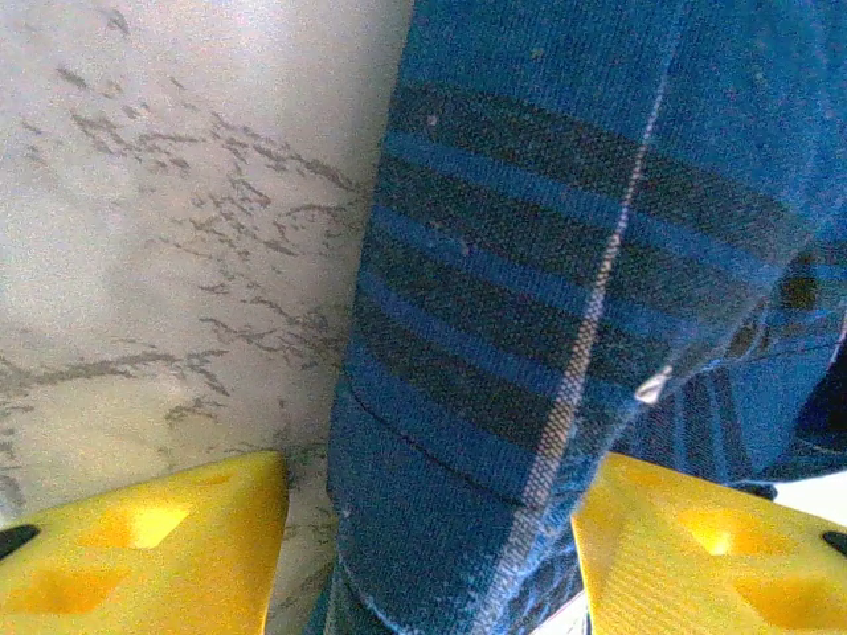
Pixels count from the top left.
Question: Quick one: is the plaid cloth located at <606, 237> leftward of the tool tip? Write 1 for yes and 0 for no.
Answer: 0

